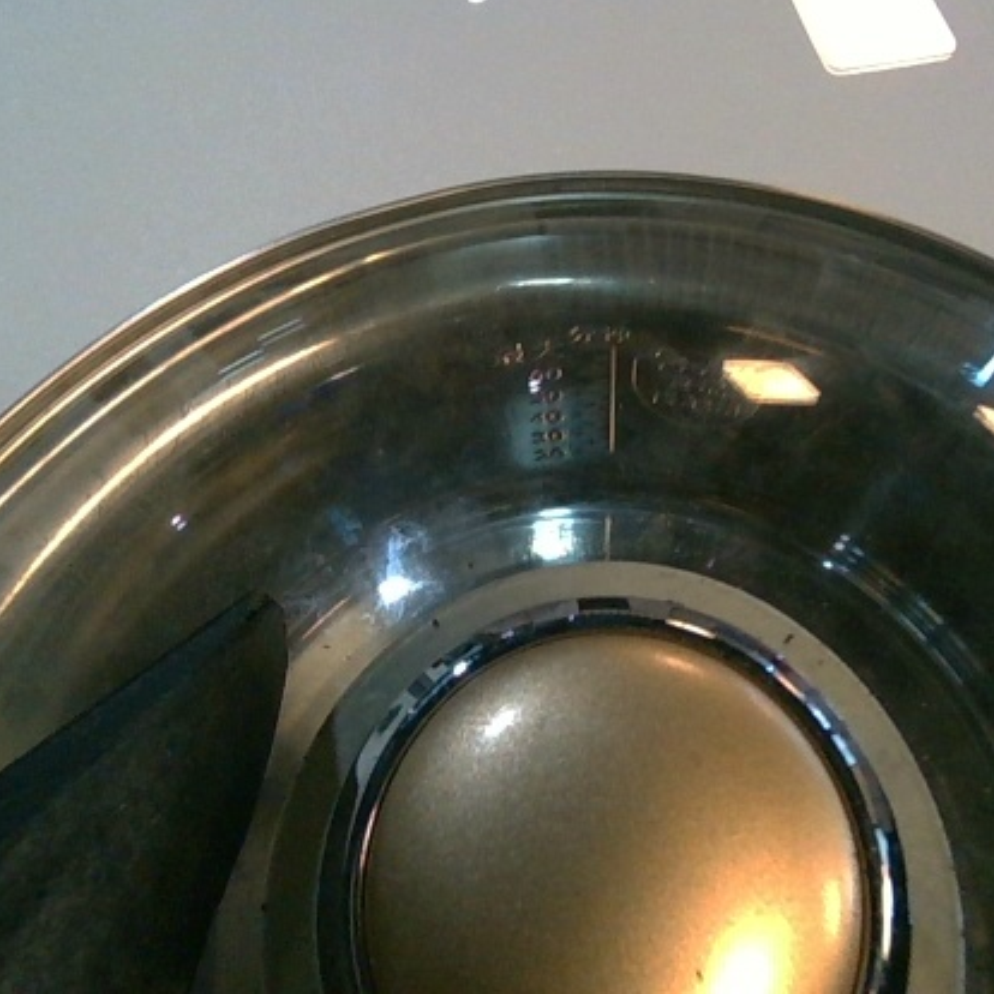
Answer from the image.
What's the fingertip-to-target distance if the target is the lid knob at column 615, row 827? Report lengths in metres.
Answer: Approx. 0.023 m.
